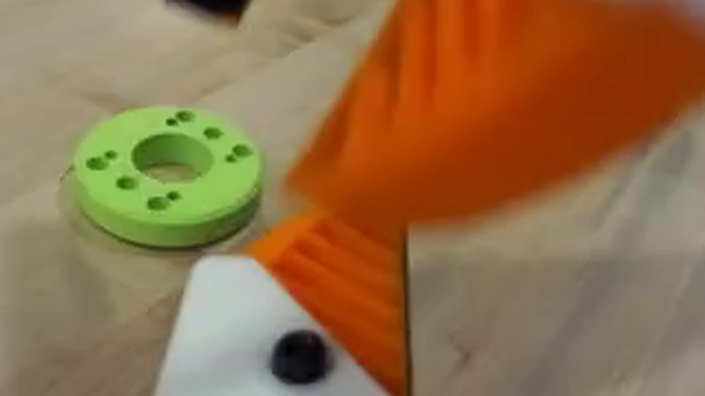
Q1. Tell me how far into the scene the surface at (x=588, y=392) sits, measured from the camera.
A. 36.0 cm
B. 8.1 cm
C. 17.1 cm
A1. A

Q2. Depth of the surface at (x=188, y=47) minus depth of the surface at (x=162, y=259)?
A. 27.9 cm
B. 13.9 cm
C. 6.9 cm
D. 3.4 cm
A2. B

Q3. Depth ordering question: the surface at (x=670, y=142) in front of the surface at (x=376, y=390) relative to the camera?
A. No
B. Yes
A3. A

Q4. The surface at (x=58, y=40) is how far from the camera?
A. 28.3 cm
B. 49.2 cm
A4. B

Q5. Can you measure the surface at (x=188, y=47) to the surface at (x=376, y=390)?
A. 42.5 cm
B. 92.4 cm
A5. A

Q6. For this image, determine the depth of the surface at (x=228, y=69).
A. 237.3 cm
B. 515.3 cm
C. 50.3 cm
D. 109.3 cm
A6. C

